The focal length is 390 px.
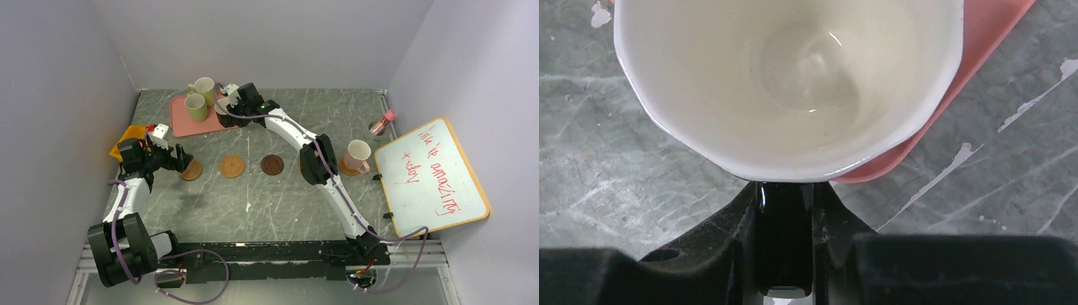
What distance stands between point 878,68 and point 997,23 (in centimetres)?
10.5

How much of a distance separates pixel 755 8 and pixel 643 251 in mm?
145

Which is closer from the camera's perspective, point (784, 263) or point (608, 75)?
point (784, 263)

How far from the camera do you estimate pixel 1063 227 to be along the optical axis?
21.0 centimetres

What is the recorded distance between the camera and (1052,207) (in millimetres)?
209

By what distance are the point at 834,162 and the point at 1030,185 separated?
0.156 m

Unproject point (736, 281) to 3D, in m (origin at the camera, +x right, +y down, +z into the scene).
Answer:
(-0.013, 0.023, 0.072)

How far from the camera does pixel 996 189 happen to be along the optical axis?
0.685 feet

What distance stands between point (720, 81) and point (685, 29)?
0.068ft

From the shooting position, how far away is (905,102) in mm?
110

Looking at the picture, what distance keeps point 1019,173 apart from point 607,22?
0.766ft

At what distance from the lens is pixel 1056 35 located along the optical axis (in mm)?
205

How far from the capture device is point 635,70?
9.0cm

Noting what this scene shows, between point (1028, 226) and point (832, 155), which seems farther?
point (1028, 226)

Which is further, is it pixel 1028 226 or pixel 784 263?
pixel 1028 226

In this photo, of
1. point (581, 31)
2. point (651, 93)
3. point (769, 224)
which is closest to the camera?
point (651, 93)

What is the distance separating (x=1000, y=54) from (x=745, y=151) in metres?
0.164

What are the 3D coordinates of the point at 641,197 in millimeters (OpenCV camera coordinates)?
(-88, 24, 207)

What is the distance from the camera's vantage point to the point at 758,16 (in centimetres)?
13.7

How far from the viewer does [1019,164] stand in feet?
0.683

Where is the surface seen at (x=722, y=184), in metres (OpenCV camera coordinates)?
(-0.045, 0.017, 0.207)

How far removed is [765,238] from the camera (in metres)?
0.118

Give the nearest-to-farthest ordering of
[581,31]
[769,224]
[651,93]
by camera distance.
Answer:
[651,93], [769,224], [581,31]
